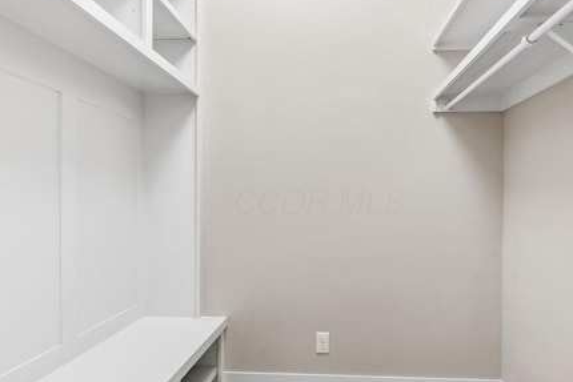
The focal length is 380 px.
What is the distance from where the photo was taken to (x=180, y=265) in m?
2.08

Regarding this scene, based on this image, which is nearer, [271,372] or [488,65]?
[488,65]

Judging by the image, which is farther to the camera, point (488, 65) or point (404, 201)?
point (404, 201)

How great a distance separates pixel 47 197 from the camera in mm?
1422

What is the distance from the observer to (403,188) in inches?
78.4

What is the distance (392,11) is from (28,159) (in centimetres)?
177

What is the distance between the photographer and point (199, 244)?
2.08m

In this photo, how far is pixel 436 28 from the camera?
1968 mm

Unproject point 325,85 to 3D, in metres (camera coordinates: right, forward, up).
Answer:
(0.22, 2.05, 0.56)

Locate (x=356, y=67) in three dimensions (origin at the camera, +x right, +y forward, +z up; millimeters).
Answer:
(378, 2028, 657)

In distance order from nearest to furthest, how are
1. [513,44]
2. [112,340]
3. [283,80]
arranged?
[513,44] < [112,340] < [283,80]

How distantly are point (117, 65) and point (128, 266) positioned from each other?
94 centimetres

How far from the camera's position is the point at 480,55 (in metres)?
1.30

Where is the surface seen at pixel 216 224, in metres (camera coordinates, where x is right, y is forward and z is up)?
(-0.37, 2.11, -0.18)

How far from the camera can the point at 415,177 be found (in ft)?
6.51

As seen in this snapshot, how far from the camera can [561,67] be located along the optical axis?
1.38 metres

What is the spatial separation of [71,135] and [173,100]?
659 millimetres

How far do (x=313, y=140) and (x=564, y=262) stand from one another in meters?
1.26

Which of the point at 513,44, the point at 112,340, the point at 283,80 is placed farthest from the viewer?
the point at 283,80

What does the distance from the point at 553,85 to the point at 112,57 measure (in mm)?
1751

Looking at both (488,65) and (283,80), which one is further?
(283,80)

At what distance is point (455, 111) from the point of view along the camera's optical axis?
76.6 inches

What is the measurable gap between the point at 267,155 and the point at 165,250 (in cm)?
74
